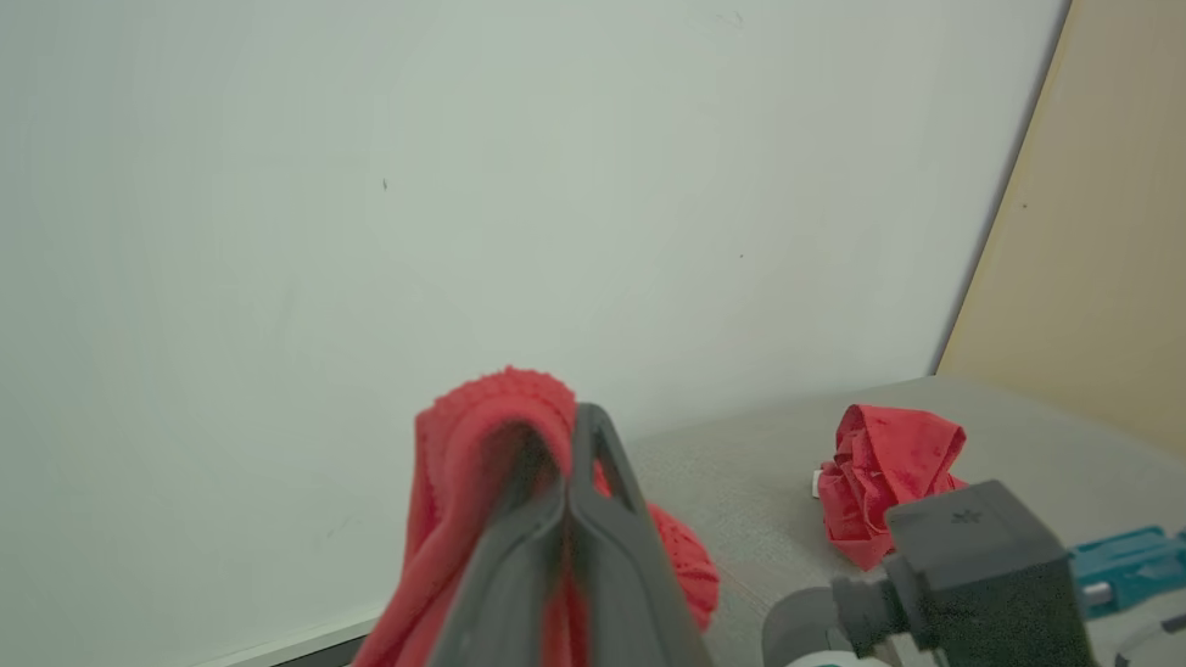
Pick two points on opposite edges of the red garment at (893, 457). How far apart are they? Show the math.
Physical span: about 14.1 cm
Edge pixels: (824, 521), (939, 417)
Span in the image = sqrt((939 - 824)^2 + (521 - 417)^2) = 155 px
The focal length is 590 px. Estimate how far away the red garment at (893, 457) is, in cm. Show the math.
Distance from the camera = focal length * physical span / span in the image = 590 * 14.1 / 155 = 53.7 cm
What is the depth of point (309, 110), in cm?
51.1
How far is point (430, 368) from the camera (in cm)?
67.8
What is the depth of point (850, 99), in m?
0.90
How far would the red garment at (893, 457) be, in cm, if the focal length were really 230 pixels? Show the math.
Distance from the camera = focal length * physical span / span in the image = 230 * 14.1 / 155 = 20.9 cm
